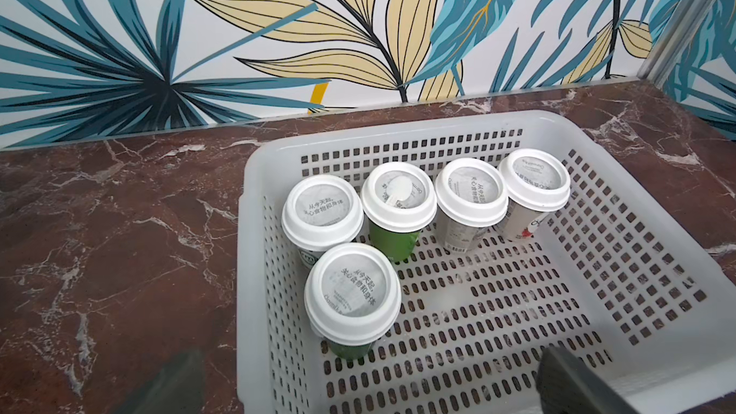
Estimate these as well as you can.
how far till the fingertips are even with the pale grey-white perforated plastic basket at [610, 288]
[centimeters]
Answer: 19.4 cm
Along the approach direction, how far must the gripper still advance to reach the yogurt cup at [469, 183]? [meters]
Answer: 0.252 m
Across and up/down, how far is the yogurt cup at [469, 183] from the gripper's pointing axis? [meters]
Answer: 0.101 m to the right, 0.100 m down
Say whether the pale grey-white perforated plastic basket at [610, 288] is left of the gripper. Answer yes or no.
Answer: No
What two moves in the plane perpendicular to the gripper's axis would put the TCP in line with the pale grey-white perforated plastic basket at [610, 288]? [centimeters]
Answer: 23.0 cm to the right, 17.3 cm down
